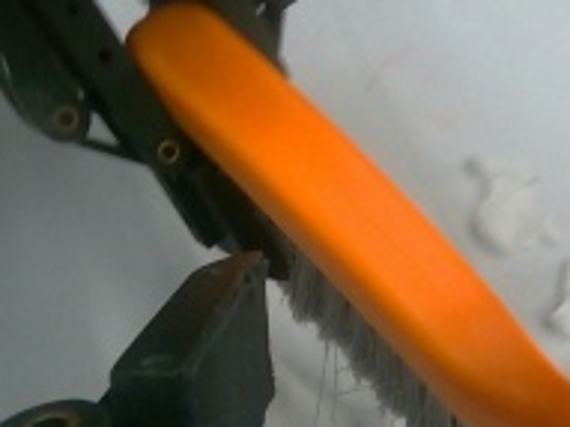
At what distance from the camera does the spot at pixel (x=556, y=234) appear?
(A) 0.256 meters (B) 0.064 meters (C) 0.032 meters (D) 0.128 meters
A
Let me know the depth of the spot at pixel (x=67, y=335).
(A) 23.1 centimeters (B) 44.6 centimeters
A
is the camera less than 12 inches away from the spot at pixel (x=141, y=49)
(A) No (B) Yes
B
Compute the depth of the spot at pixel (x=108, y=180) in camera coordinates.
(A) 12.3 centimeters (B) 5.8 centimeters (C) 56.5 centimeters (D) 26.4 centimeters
D
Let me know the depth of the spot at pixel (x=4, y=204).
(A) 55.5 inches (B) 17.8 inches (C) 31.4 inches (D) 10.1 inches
D
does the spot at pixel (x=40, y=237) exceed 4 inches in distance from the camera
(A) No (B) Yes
B
